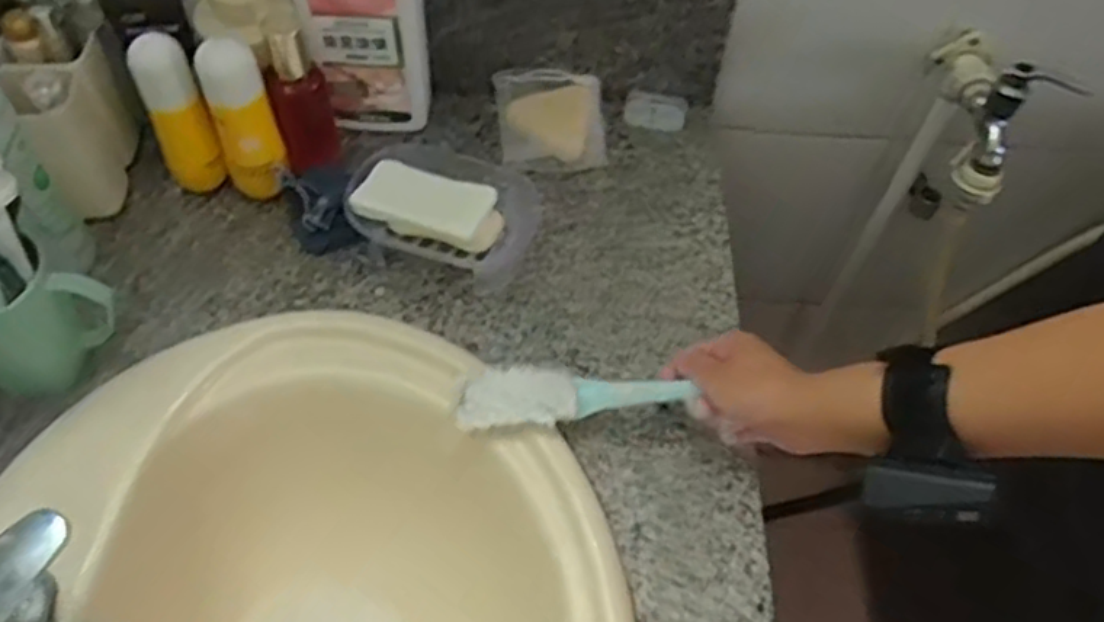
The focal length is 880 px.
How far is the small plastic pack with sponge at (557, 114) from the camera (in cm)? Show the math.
Opposite edges: (498, 121), (604, 122)
Real size ≈ 9.8 cm
Size in the image = sqrt((604 - 498)^2 + (122 - 121)^2) = 106 px
Distance from the camera = focal length * real size / size in the image = 880 * 9.8 / 106 = 81.4 cm
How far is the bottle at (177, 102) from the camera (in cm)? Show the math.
Opposite edges: (145, 32), (208, 192)
Real size ≈ 13.8 cm
Size in the image = sqrt((208 - 145)^2 + (192 - 32)^2) = 172 px
Distance from the camera = focal length * real size / size in the image = 880 * 13.8 / 172 = 70.6 cm
